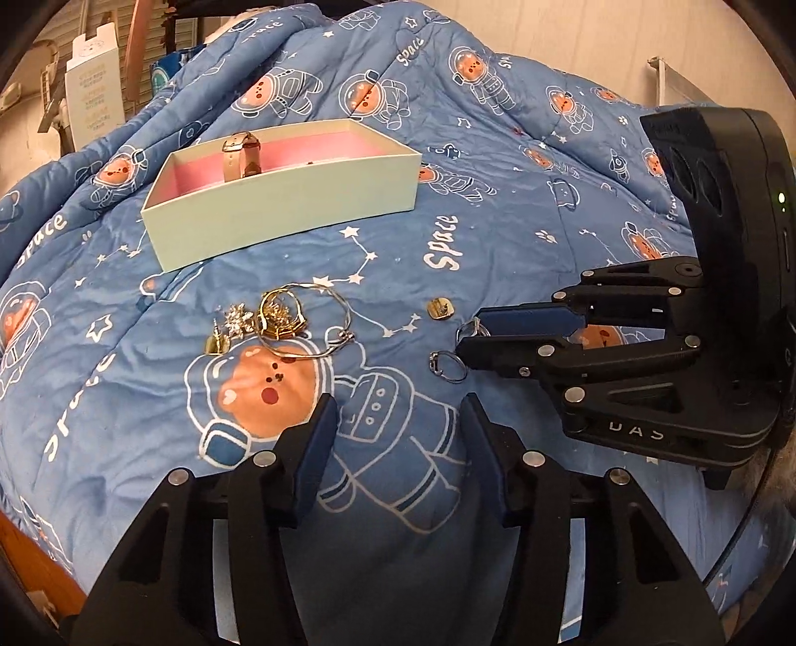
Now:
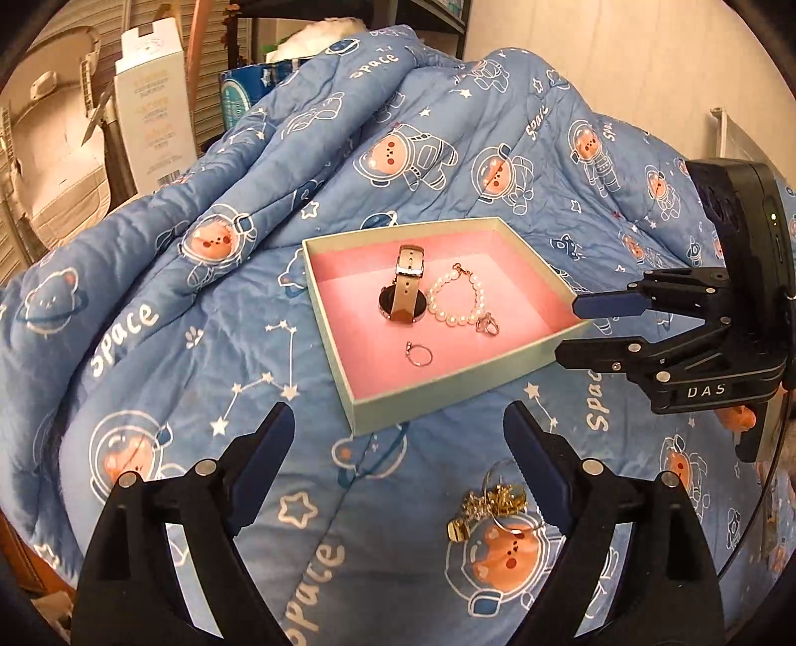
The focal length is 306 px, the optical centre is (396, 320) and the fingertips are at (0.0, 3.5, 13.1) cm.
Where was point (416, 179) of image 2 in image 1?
[283, 107]
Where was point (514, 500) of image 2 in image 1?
[292, 321]
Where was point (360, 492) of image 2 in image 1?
[149, 312]
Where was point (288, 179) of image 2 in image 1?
[175, 120]
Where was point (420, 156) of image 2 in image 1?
[284, 87]
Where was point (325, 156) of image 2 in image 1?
[206, 101]
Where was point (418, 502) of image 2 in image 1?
[189, 315]
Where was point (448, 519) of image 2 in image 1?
[211, 333]
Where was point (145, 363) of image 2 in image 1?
[49, 252]
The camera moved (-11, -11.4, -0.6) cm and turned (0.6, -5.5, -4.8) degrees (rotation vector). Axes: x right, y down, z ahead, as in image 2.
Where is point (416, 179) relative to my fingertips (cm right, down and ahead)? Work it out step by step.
Same point in image 1: (283, 107)
Lens distortion: too large to triangulate
Depth ~ 31.0 cm
Right of the camera ~ 2.2 cm
Down from the camera ~ -15.6 cm
Offset = (right, down, depth) - fingertips = (2.2, -15.6, 31.0) - (0.0, 3.5, 13.1) = (2.2, -19.1, 17.9) cm
Is that point where the fingertips would close? no
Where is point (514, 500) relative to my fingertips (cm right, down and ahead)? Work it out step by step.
Same point in image 1: (292, 321)
Lens distortion: too large to triangulate
Depth ~ 15.5 cm
Right of the camera ~ 7.2 cm
Down from the camera ~ 11.1 cm
Offset = (right, down, depth) - fingertips = (7.2, 11.1, 15.5) - (0.0, 3.5, 13.1) = (7.2, 7.6, 2.4) cm
Is that point where the fingertips would close? no
